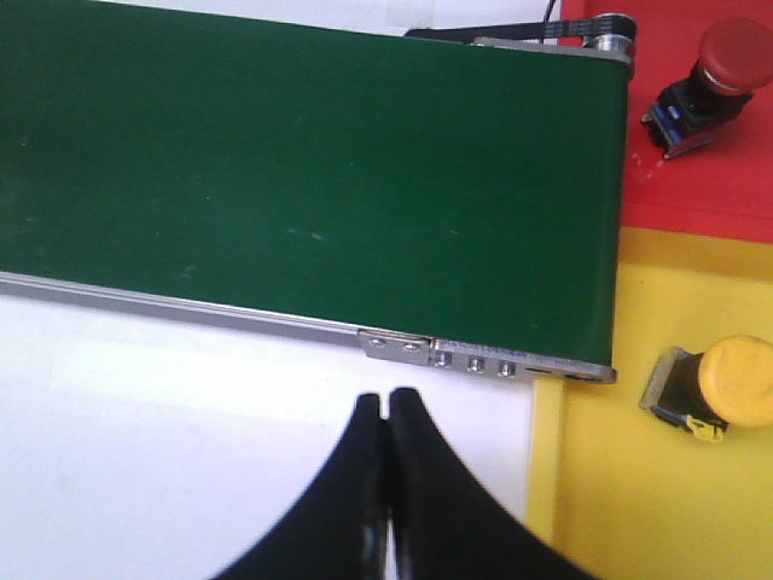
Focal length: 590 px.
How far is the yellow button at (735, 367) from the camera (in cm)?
24.1
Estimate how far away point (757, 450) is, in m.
0.31
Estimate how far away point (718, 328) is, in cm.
32.5
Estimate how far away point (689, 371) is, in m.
0.27
